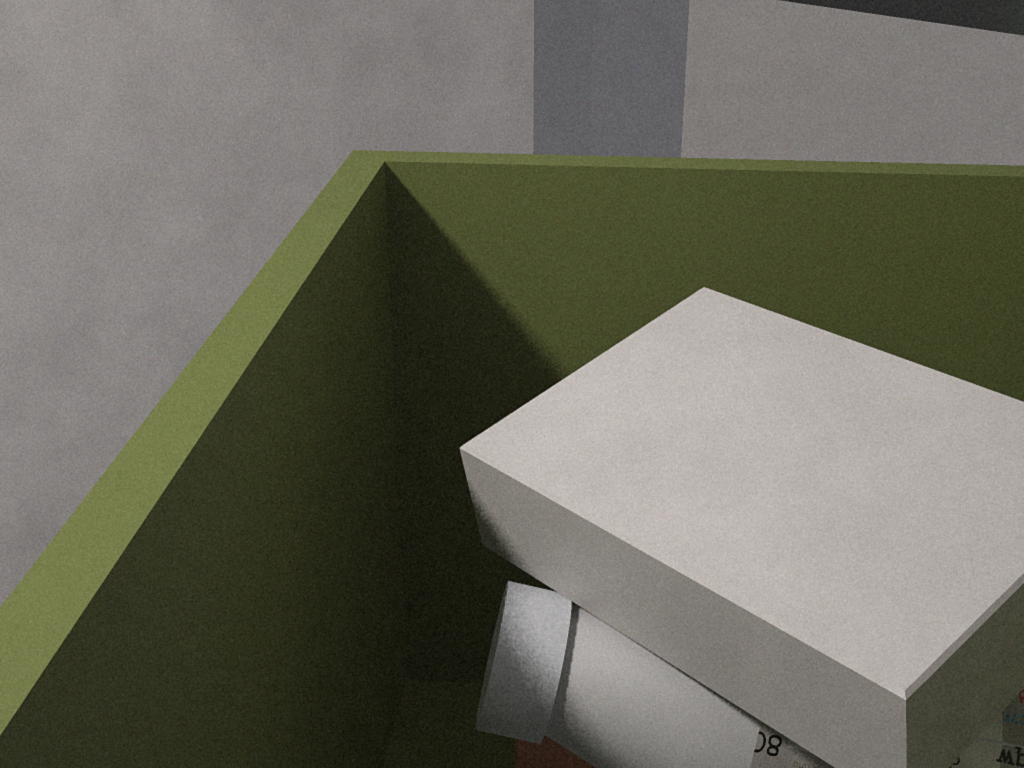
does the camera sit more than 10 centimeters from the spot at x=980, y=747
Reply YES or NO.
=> YES
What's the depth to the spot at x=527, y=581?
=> 39.5 centimeters.
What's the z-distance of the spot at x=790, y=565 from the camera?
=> Somewhere near 22.1 centimeters.
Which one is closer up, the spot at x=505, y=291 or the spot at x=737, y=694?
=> The spot at x=737, y=694 sits closer.
